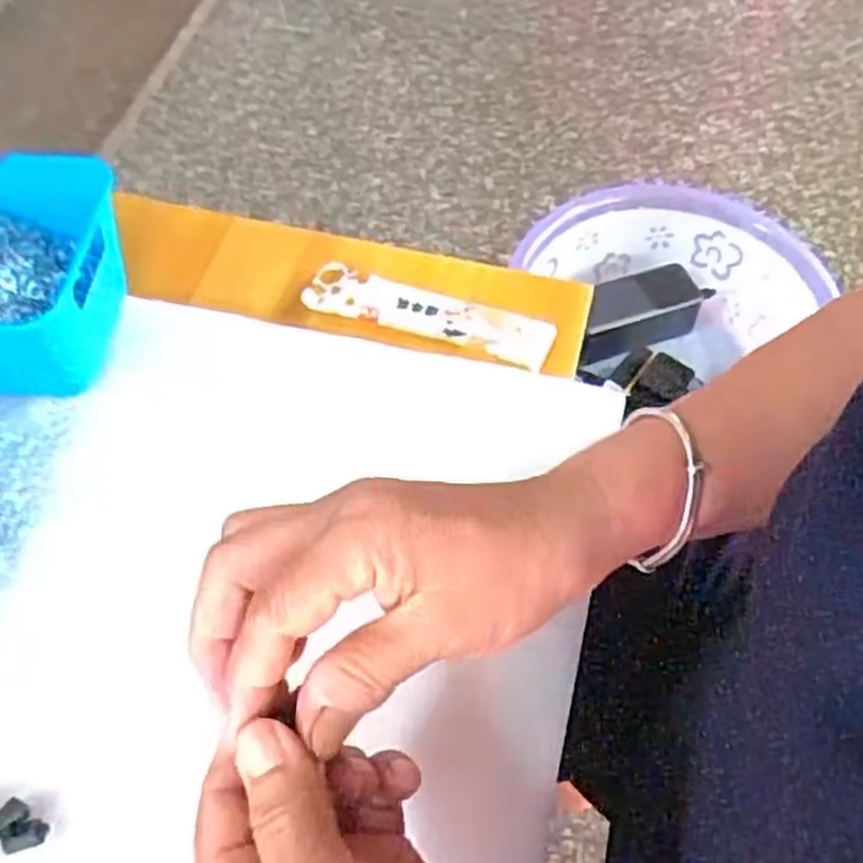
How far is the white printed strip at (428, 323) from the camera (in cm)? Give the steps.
Endpoints: (308, 283), (550, 350)
Physical span ≈ 13.4 cm
Span in the image = √((550 - 308)² + (350 - 283)²) = 251 px
Focal length ≈ 830 px
Depth = focal length · physical span / span in the image = 830 · 13.4 / 251 = 44.3 cm
